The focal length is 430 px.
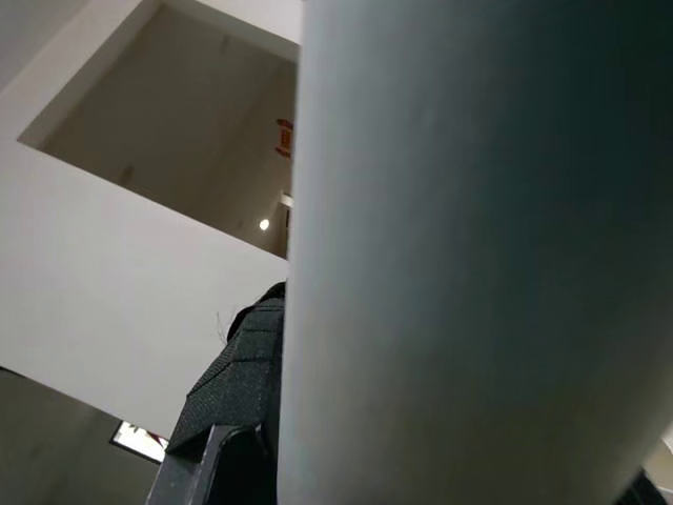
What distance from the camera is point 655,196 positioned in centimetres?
5.5

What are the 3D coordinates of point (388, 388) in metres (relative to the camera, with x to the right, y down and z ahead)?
(0.008, 0.021, 0.061)

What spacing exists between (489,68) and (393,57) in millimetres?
13

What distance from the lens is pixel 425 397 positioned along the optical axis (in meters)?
0.06

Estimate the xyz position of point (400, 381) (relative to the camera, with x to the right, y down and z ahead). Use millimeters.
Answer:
(9, 19, 60)

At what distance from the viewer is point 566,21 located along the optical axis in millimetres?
53

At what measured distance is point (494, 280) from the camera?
5.9 centimetres

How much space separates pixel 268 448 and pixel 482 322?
3.6 cm

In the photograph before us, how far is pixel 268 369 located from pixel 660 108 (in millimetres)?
65

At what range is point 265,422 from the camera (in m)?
0.06

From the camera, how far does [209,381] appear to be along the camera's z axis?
67 millimetres

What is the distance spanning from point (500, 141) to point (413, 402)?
0.04 m

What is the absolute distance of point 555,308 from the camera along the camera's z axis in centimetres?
5.7

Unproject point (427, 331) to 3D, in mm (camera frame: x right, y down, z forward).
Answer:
(13, 12, 60)

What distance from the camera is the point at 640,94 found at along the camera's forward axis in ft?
0.17

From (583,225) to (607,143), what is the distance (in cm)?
1.1

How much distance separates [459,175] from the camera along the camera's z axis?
0.06 metres
